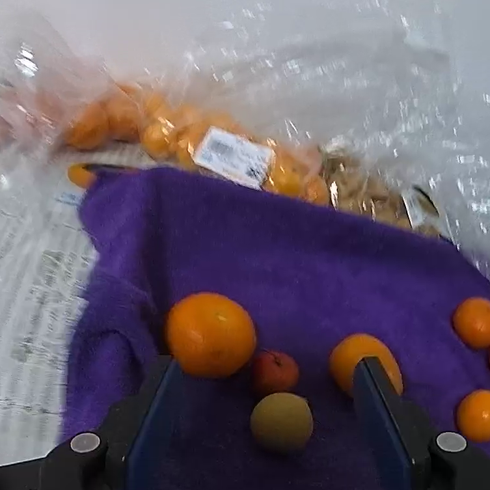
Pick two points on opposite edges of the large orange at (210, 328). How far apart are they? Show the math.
True size ~ 3.7 cm
Opposite edges: (210, 293), (210, 377)
Size in the image = 377 - 293 = 84 px
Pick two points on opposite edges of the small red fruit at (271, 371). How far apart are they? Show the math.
True size ~ 2.2 cm
Opposite edges: (252, 375), (298, 368)
Size in the image = sqrt((298 - 252)**2 + (375 - 368)**2) = 47 px
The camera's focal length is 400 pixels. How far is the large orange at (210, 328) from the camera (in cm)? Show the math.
Distance from the camera = focal length * true size / size in the image = 400 * 3.7 / 84 = 17.6 cm
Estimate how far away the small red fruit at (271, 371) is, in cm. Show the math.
Distance from the camera = focal length * true size / size in the image = 400 * 2.2 / 47 = 18.7 cm
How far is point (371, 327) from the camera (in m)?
0.25
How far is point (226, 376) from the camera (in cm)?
17.4
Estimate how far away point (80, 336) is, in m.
0.13
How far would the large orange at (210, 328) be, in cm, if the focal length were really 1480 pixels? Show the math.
Distance from the camera = focal length * true size / size in the image = 1480 * 3.7 / 84 = 65.2 cm
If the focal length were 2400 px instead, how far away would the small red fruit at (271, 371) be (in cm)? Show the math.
Distance from the camera = focal length * true size / size in the image = 2400 * 2.2 / 47 = 112.3 cm
